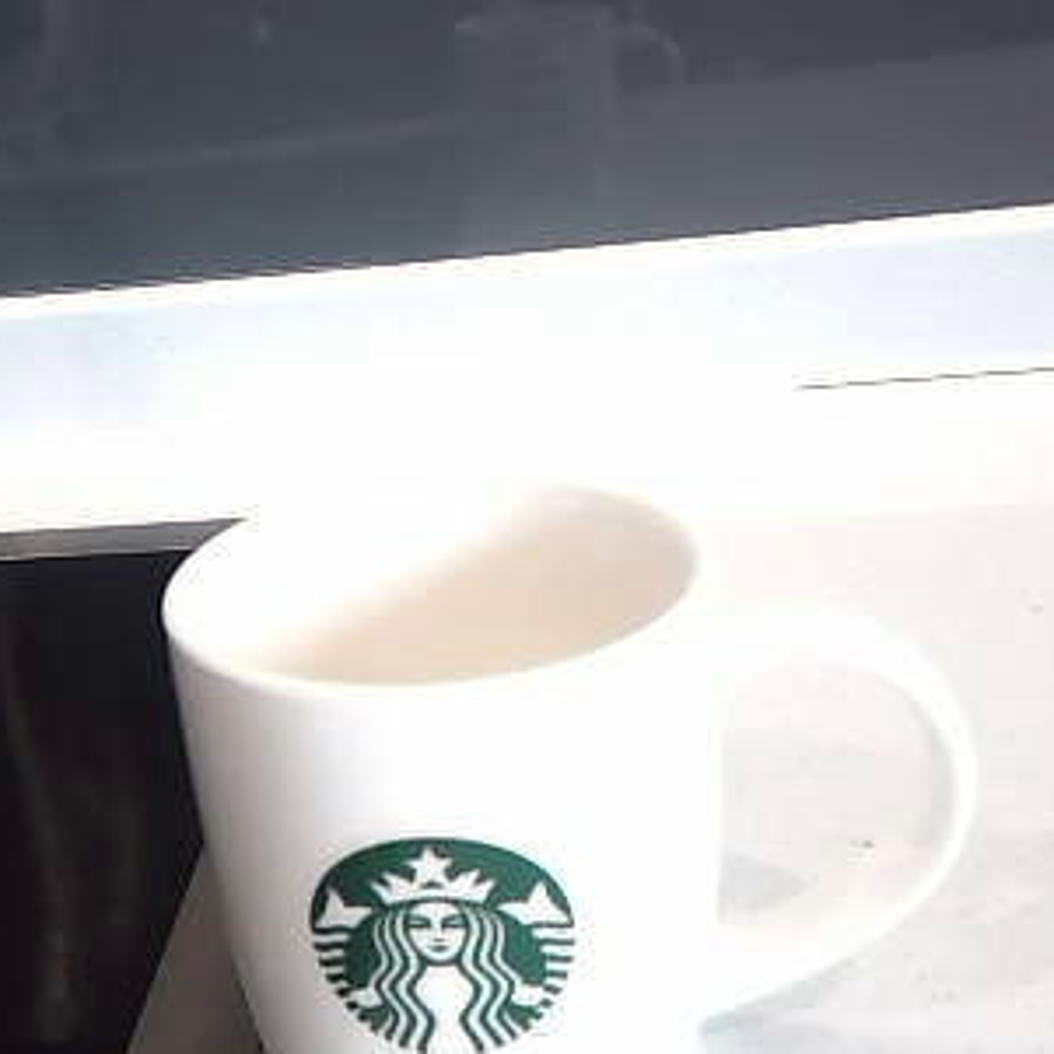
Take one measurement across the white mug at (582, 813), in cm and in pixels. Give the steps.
Actual span ≈ 12.0 cm
Opposite edges: (217, 877), (972, 745)
Apparent span = √((972 - 217)² + (877 - 745)²) = 766 px
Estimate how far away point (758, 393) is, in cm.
58.5
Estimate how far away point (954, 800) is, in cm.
25.1
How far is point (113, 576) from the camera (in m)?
0.45
